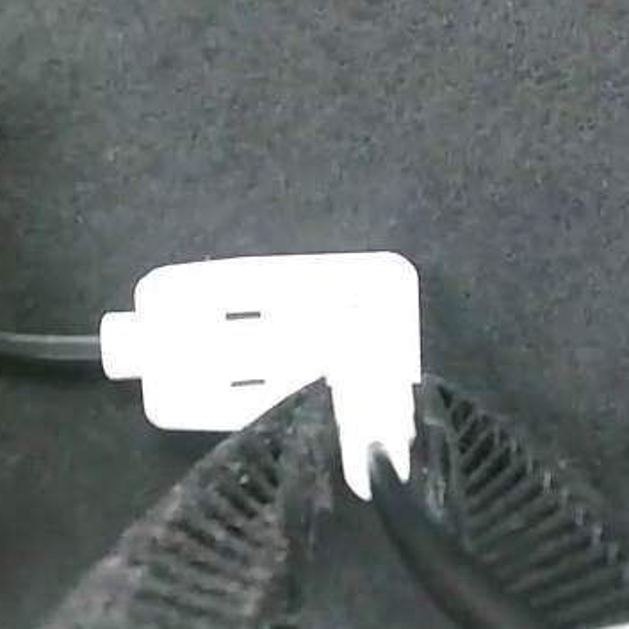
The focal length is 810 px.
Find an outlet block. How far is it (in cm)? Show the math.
Location: (275, 335)
Edges: (142, 381), (422, 372)
Size in pixels = sqrt((422 - 142)^2 + (381 - 372)^2) = 280 px
Actual size ≈ 4.8 cm
Depth = focal length * actual size / size in pixels = 810 * 4.8 / 280 = 13.9 cm
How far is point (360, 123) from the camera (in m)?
0.16
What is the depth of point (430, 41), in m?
0.16
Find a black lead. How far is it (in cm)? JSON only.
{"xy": [18, 348], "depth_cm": 15.1}
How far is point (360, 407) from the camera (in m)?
0.13
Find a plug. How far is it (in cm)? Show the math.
Location: (369, 439)
Edges: (142, 383), (422, 374)
Size in pixels = sqrt((422 - 142)^2 + (383 - 374)^2) = 280 px
Actual size ≈ 4.8 cm
Depth = focal length * actual size / size in pixels = 810 * 4.8 / 280 = 13.9 cm
